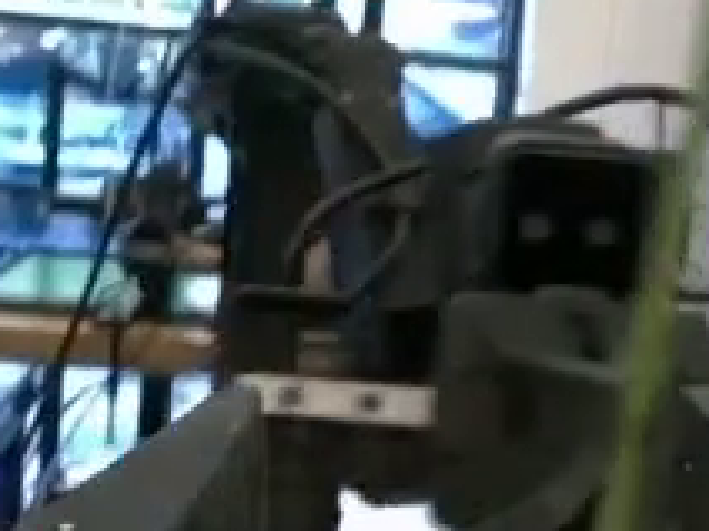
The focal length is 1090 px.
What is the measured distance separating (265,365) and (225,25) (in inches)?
12.55

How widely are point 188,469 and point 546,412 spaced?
0.153m

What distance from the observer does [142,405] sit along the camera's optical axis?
10.357ft

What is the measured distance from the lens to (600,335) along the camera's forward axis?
268 millimetres

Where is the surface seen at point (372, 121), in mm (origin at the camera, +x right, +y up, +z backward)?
(9, 67, -502)

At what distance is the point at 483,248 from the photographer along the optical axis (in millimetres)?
308

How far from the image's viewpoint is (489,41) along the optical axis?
4.954 m

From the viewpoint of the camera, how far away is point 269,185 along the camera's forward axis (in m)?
0.574

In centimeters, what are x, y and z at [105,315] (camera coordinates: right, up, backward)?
(-45.8, -9.2, -199.9)

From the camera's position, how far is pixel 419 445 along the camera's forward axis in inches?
10.88

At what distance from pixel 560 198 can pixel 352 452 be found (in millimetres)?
91

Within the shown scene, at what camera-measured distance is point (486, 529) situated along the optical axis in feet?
0.821

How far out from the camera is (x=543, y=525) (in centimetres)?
24.1

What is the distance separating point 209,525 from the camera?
80mm

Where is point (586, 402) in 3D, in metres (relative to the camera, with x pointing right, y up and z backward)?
(0.046, -0.027, -0.212)
